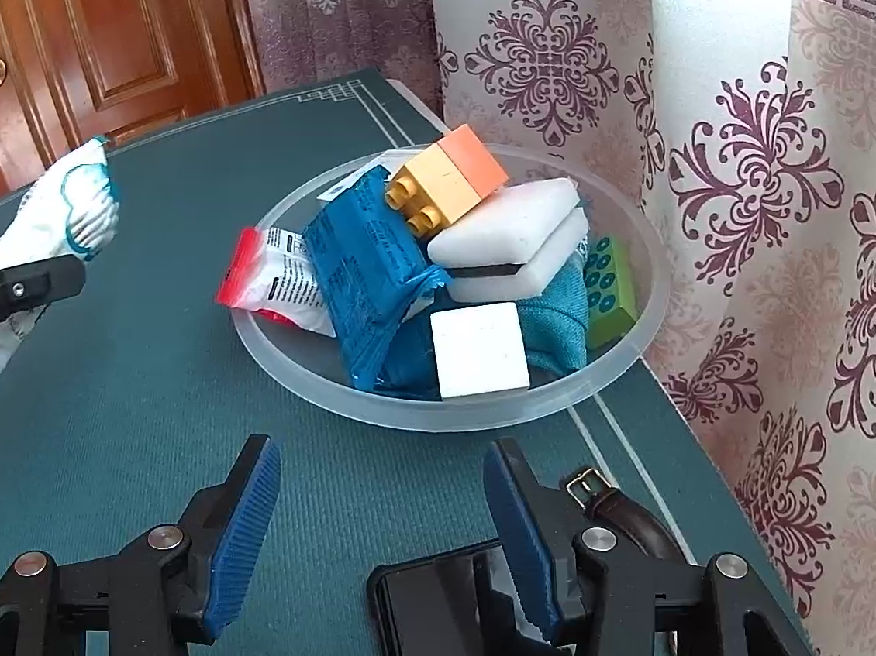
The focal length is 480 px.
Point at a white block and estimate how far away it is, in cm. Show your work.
Position in the image: (478, 342)
Opposite edges: (435, 356), (523, 344)
Size in the image = √((523 - 435)² + (356 - 344)²) = 89 px
Physical size ≈ 3.0 cm
Depth = focal length · physical size / size in the image = 480 · 3.0 / 89 = 16.2 cm
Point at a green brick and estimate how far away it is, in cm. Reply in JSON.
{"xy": [608, 276], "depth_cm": 21.1}
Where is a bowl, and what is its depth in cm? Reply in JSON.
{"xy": [293, 367], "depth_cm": 18.5}
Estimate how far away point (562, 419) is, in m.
0.19
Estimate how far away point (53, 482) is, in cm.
19.7
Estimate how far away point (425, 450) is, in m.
0.19
